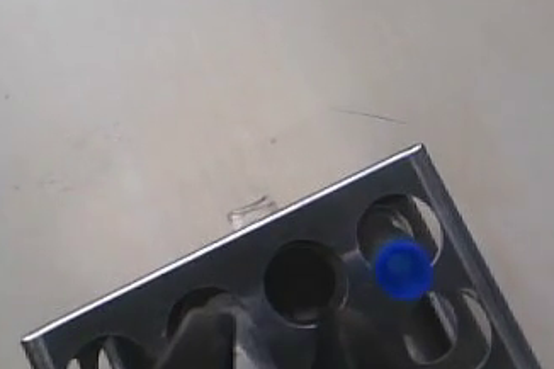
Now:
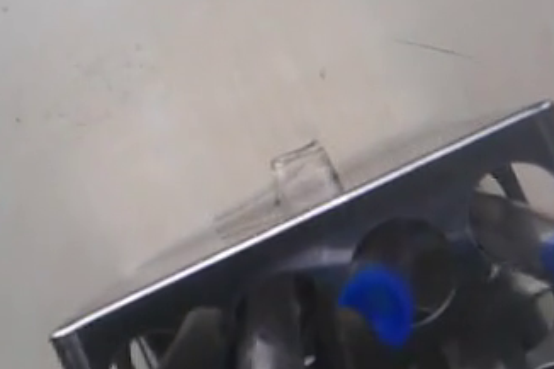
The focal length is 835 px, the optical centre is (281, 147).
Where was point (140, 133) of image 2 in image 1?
[118, 194]
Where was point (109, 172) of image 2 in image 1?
[92, 228]
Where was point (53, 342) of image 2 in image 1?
[23, 345]
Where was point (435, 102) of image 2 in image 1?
[370, 161]
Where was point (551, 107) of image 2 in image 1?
[422, 149]
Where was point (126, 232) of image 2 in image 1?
[106, 279]
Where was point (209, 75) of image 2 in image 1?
[176, 144]
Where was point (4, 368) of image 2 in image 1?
out of view
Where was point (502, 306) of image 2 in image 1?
[387, 311]
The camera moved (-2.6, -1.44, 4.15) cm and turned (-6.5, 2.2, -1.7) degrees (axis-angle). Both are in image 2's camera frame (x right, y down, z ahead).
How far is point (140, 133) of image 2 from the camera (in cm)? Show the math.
Match in image 1: (118, 194)
Lens distortion: small
Without the rotation = (118, 194) rotated by (6.5, -2.2, 1.7) degrees = (84, 94)
Parallax in x = 84 − 140 = -56 px
Pixels from centre = 84 − 281 = -197 px
Depth = (focal length × move right − pixels from centre × move ahead) / parallax = (835 × (-2.6) − (-197) × 4.15) / (-56) = (-2171 − (-817.55)) / (-56) = -1353.45 / (-56) = 24.2 cm
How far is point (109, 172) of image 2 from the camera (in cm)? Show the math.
Match in image 1: (92, 228)
Lens distortion: small
Without the rotation = (92, 228) rotated by (6.5, -2.2, 1.7) degrees = (58, 127)
Parallax in x = 58 − 109 = -51 px
Pixels from centre = 58 − 281 = -223 px
Depth = (focal length × move right − pixels from centre × move ahead) / parallax = (835 × (-2.6) − (-223) × 4.15) / (-51) = (-2171 − (-925.45)) / (-51) = -1245.55 / (-51) = 24.4 cm
